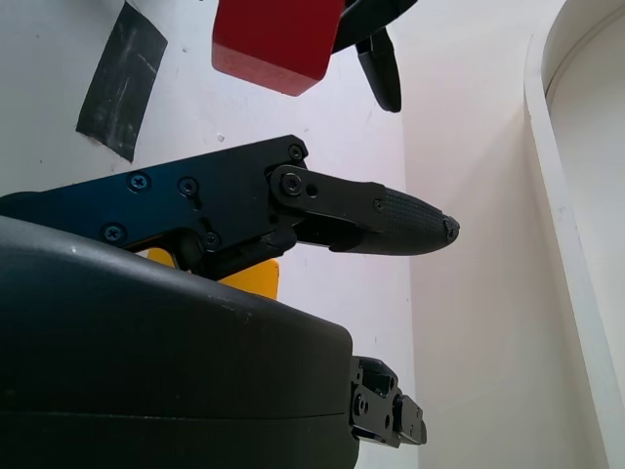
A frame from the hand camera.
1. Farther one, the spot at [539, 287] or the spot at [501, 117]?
Looks like the spot at [501, 117].
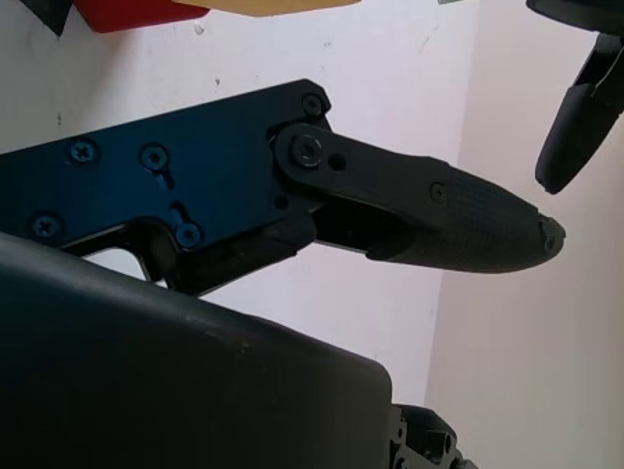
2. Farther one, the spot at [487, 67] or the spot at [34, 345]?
Looks like the spot at [487, 67].
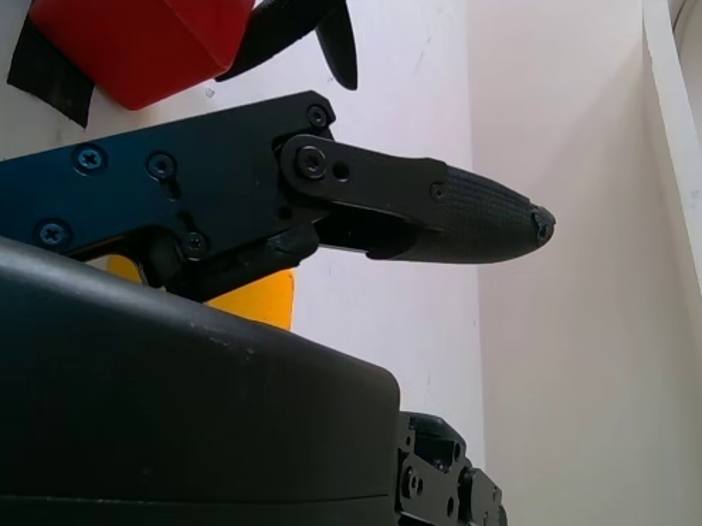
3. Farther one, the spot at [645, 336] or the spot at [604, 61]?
Looks like the spot at [604, 61].
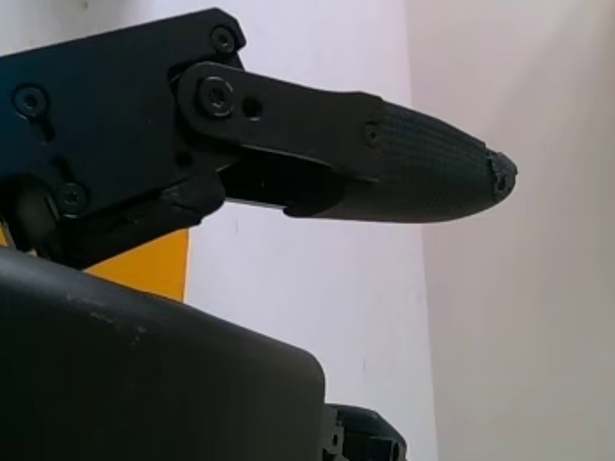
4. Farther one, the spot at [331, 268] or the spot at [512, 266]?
Looks like the spot at [512, 266].
